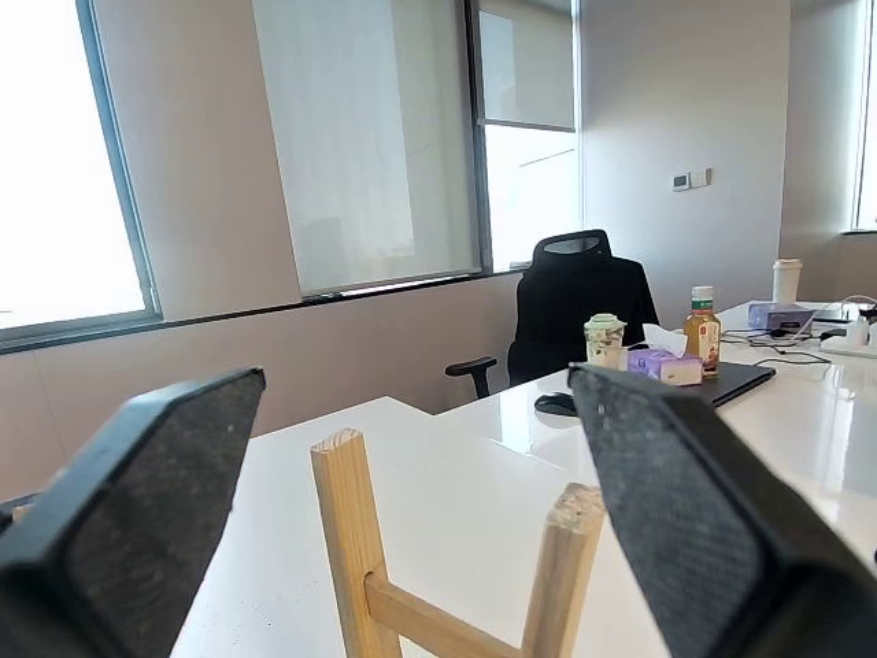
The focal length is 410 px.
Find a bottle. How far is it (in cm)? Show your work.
Position in the image: (702, 326)
Endpoints: (700, 358), (705, 287)
Apparent size = √((705 − 700)² + (358 − 287)²) = 71 px
True size ≈ 15.8 cm
Depth = focal length × true size / apparent size = 410 × 15.8 / 71 = 91.2 cm
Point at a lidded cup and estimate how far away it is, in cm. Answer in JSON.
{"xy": [606, 339], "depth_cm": 98.6}
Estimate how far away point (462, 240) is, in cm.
206.7
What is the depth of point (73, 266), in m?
1.282
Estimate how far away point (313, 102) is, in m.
1.597
